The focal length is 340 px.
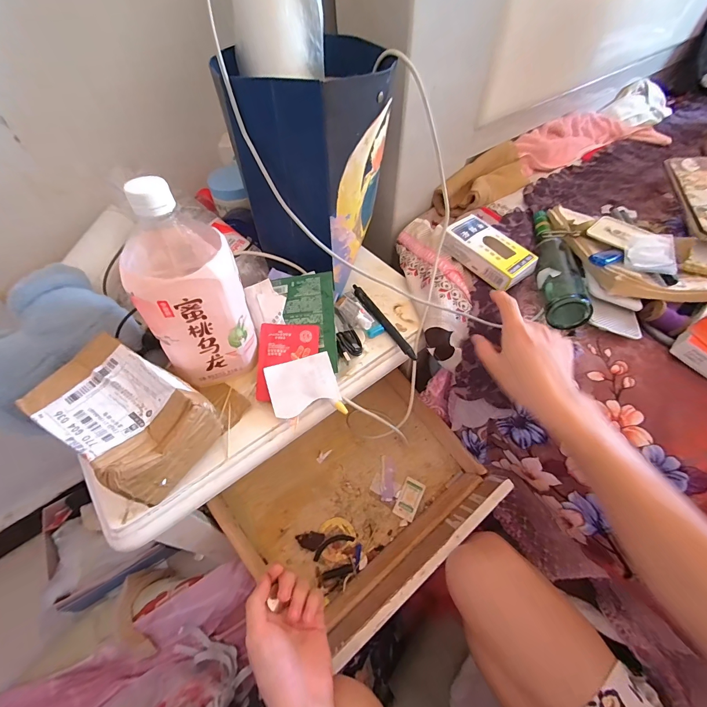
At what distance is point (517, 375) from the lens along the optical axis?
0.35m

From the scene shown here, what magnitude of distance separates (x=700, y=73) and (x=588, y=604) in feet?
4.47

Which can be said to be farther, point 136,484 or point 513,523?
point 513,523

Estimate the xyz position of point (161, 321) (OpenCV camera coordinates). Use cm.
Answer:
(-16.8, -2.8, 30.1)

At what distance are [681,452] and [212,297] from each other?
0.50m

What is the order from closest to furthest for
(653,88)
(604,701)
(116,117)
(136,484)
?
(136,484), (604,701), (116,117), (653,88)

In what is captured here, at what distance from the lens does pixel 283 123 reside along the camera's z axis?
32.2 cm

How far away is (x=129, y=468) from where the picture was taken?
10.61 inches

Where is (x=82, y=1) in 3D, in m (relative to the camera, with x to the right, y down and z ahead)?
(-0.283, -0.367, 0.358)

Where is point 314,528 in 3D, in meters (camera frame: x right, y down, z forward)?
(-0.059, 0.265, 0.521)

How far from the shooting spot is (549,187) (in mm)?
632

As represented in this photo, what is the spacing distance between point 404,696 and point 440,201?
2.650 ft

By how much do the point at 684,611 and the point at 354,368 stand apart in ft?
1.13

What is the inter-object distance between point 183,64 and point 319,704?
68.3 cm

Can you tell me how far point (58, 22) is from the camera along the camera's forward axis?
1.176ft

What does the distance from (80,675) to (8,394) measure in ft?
1.89

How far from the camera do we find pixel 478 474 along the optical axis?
1.670 ft

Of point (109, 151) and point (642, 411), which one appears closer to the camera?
point (642, 411)

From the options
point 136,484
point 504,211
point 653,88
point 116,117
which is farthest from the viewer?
point 653,88

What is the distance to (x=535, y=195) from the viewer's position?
24.28 inches

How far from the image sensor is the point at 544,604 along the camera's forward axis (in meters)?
0.36

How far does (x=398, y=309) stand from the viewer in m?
0.46

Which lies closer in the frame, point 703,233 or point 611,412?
point 611,412
